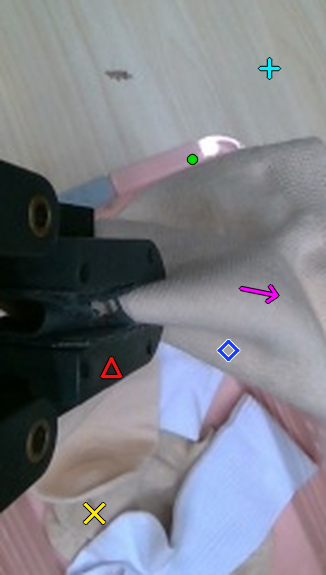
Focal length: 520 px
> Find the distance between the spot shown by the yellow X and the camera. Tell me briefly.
Estimated at 29.8 cm.
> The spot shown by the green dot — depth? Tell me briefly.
About 23.2 cm.
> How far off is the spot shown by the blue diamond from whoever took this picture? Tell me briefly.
Around 12.7 cm.
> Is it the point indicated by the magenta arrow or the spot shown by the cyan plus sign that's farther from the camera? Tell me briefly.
I'd go with the spot shown by the cyan plus sign.
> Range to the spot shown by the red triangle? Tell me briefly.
About 9.2 cm from the camera.
